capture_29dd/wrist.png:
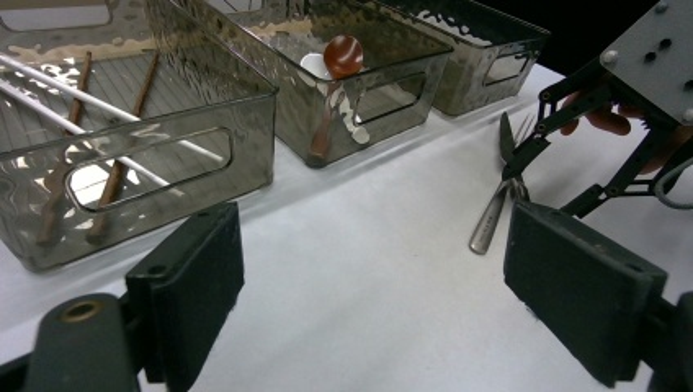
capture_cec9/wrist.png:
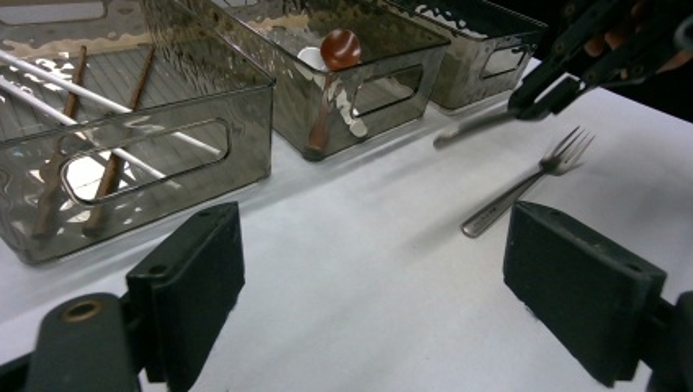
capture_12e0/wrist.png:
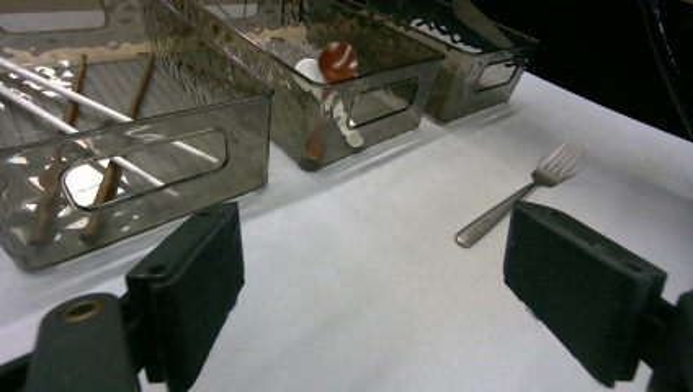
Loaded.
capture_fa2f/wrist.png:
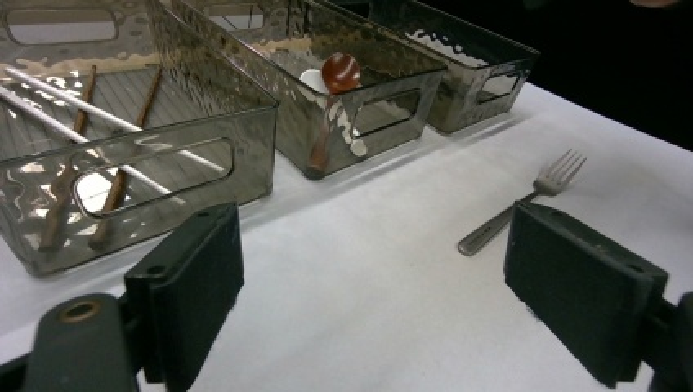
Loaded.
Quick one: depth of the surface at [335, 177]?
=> 0.301 m
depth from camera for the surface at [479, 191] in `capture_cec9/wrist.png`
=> 0.289 m
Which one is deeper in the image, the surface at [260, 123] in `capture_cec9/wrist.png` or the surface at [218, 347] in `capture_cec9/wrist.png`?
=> the surface at [260, 123] in `capture_cec9/wrist.png`
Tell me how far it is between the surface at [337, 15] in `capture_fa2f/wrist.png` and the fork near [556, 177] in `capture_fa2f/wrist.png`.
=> 0.314 m
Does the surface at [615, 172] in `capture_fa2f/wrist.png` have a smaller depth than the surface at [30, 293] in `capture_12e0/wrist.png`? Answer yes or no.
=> no
